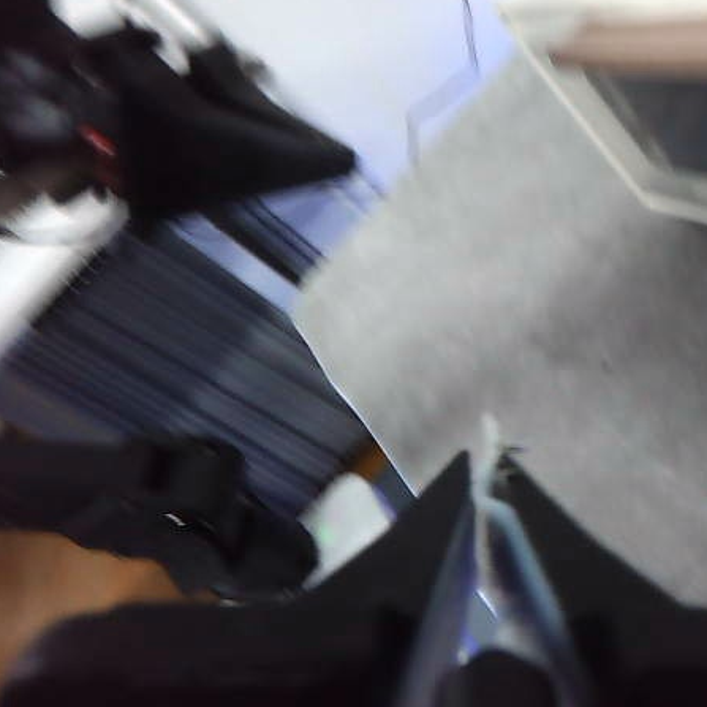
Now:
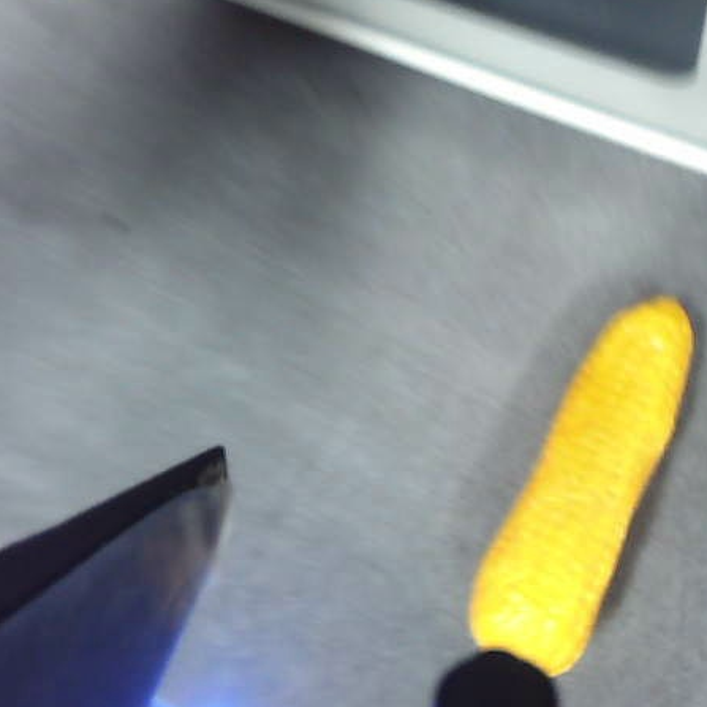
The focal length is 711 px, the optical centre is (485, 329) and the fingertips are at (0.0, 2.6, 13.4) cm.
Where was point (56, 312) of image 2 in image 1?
[558, 421]
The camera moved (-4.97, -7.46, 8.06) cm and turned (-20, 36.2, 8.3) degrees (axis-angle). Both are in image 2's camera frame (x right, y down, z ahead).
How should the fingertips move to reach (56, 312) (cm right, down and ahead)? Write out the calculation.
Same point in image 1: (558, 421)
Lens distortion: small
Corrected for the turn = (558, 421) rotated by (20, -36.2, -8.3) degrees = (57, 181)
Shift in y = 181 − 312 = -131 px
Pixels from centre = 181 − 329 = -148 px
Depth = (focal length × move down − pixels from centre × move ahead) / shift = (711 × (-7.46) − (-148) × 8.06) / (-131) = (-5304.06 − (-1192.88)) / (-131) = -4111.18 / (-131) = 31.4 cm
Right of the camera ≈ -18.8 cm
Down from the camera ≈ -0.8 cm
Offset = (right, down, depth) − fingertips = (-18.8, -0.8, 31.4) − (0.0, 2.6, 13.4) = (-18.8, -3.4, 18.0) cm
Is that point where the fingertips would close? no
